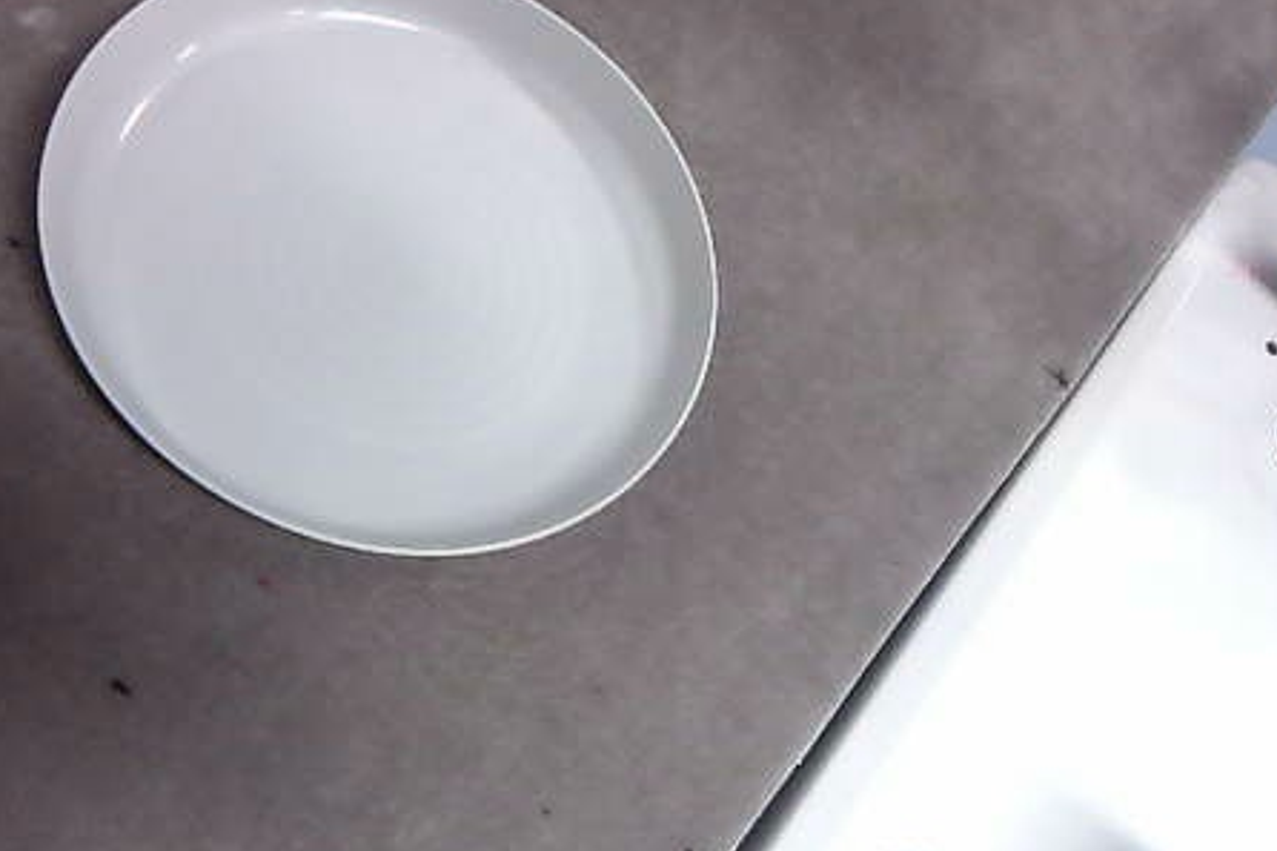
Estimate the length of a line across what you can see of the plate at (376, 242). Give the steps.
Actual size ≈ 18.7 cm
Opposite edges: (63, 92), (690, 406)
Size in the image = sqrt((690 - 63)^2 + (406 - 92)^2) = 701 px
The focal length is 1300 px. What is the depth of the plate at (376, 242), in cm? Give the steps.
Depth = focal length * actual size / size in the image = 1300 * 18.7 / 701 = 34.7 cm
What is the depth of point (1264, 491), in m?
0.482
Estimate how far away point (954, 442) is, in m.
0.439
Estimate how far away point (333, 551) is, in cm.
35.4
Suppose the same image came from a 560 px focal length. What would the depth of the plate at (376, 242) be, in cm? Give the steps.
Depth = focal length * actual size / size in the image = 560 * 18.7 / 701 = 14.9 cm
